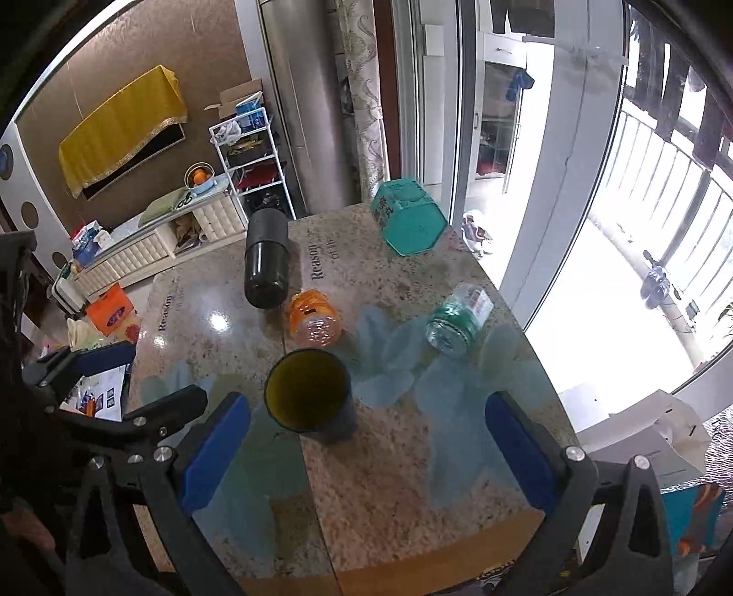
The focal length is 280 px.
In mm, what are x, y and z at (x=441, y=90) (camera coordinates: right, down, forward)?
(404, -1244, 1171)

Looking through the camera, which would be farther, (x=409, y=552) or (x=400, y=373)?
(x=400, y=373)

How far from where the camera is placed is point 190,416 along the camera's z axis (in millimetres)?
120

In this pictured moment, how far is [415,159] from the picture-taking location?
59.12 inches

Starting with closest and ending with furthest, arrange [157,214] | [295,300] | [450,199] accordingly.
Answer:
[295,300], [450,199], [157,214]

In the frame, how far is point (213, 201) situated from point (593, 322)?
88.50 inches

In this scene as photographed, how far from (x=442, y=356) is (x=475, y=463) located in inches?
5.64

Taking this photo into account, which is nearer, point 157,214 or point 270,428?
point 270,428

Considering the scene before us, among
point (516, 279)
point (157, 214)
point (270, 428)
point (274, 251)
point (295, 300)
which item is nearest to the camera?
point (270, 428)

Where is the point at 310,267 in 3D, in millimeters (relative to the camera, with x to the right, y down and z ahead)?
(-101, -78, 468)

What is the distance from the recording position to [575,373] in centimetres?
108.3

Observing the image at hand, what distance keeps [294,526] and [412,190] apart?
49.0 cm

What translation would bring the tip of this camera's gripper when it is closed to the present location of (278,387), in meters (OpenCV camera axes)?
(-0.083, 0.031, 0.111)

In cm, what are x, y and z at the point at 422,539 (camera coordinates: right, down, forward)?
(5.6, 24.3, 22.6)

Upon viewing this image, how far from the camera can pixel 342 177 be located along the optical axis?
1.590 m

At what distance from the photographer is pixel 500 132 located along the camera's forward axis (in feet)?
4.779

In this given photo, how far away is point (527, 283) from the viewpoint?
2.491 ft

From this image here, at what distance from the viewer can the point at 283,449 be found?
0.982 feet

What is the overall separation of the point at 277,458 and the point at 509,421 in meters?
0.294

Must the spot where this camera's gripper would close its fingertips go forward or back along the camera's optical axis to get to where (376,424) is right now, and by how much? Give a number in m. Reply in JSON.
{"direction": "forward", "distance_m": 0.182}

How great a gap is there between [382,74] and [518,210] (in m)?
1.290

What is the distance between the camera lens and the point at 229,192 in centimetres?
144.5

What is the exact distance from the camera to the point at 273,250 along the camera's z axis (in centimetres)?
41.0

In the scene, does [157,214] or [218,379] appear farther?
[157,214]

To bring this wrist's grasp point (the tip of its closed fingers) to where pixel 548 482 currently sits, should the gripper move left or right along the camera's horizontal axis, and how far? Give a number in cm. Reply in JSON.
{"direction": "right", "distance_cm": 5.2}

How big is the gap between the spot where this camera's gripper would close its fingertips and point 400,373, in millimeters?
224

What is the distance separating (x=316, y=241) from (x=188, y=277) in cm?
28.8
